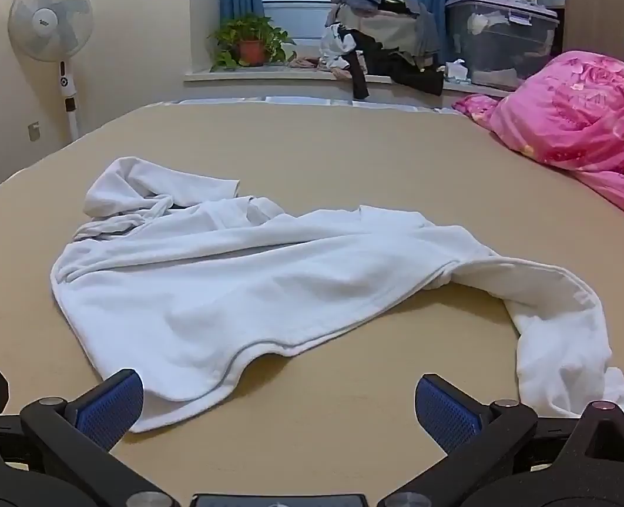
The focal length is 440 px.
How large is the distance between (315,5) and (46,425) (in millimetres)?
2666

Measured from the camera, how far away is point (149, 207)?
59.0 cm

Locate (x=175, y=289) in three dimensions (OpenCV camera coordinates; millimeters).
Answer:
(-137, 36, 432)

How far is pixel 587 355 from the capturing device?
0.28 metres

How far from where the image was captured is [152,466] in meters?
0.26

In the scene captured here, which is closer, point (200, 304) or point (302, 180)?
point (200, 304)

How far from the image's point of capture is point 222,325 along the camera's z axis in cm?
35.9

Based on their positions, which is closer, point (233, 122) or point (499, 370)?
point (499, 370)

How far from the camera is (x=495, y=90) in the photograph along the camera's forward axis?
1835 mm

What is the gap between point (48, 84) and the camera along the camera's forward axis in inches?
70.10

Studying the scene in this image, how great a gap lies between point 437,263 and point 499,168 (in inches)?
23.39

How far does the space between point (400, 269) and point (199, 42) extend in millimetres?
2000

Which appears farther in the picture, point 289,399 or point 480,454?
point 289,399

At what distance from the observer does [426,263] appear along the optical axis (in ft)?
1.49

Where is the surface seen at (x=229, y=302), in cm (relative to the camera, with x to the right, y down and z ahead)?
(-7.4, 4.4, 38.9)

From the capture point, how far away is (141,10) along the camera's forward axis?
1802 mm

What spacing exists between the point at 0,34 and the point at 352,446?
2.18 metres
